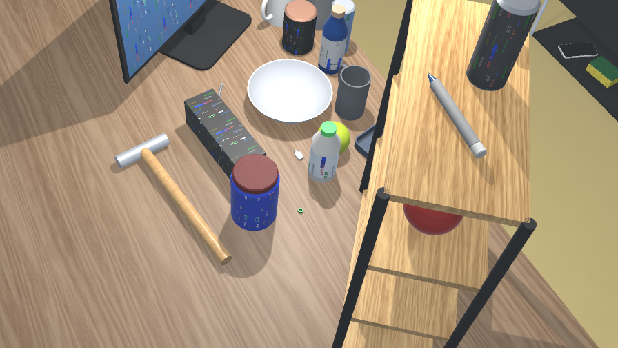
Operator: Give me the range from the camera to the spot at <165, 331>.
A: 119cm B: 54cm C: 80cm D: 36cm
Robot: A: 119cm
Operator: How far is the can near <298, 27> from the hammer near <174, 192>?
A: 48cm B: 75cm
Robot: A: 48cm
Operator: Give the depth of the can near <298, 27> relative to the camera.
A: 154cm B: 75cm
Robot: A: 154cm
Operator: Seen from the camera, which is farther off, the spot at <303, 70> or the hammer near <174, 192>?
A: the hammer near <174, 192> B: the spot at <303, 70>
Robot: B: the spot at <303, 70>
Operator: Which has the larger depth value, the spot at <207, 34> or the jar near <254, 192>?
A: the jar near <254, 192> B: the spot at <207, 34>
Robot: B: the spot at <207, 34>
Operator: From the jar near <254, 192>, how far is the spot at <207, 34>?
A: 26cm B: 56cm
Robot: B: 56cm
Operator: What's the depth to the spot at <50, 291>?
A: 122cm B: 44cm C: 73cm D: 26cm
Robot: A: 122cm
